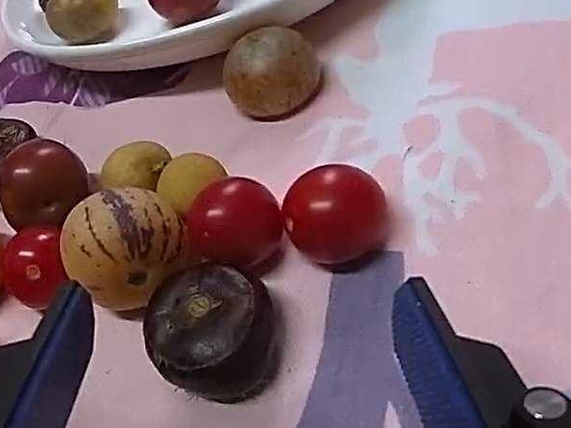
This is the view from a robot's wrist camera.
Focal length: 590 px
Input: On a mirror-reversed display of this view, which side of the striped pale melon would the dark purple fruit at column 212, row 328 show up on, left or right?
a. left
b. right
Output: a
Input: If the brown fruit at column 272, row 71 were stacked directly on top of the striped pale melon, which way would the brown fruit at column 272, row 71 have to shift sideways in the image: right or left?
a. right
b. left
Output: b
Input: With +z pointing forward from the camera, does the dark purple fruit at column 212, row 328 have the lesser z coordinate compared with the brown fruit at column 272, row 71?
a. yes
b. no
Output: a
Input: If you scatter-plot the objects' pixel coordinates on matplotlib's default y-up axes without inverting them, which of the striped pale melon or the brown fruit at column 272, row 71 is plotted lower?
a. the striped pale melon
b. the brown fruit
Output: b
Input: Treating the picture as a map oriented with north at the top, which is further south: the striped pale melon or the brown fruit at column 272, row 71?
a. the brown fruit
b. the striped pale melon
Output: b
